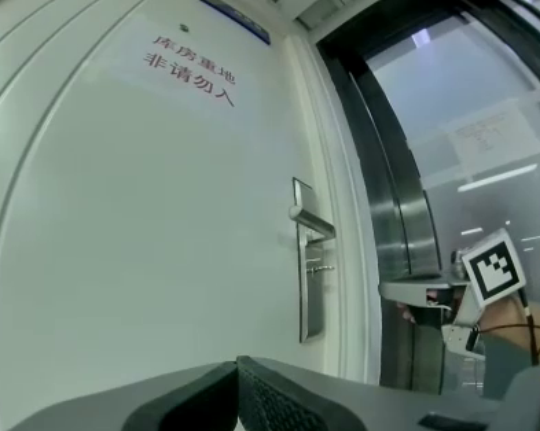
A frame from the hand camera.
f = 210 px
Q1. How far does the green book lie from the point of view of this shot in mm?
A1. Not in frame

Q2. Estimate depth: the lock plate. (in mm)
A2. 387

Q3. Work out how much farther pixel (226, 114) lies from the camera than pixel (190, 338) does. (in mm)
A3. 180

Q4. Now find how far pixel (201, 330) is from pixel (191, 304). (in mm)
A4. 35

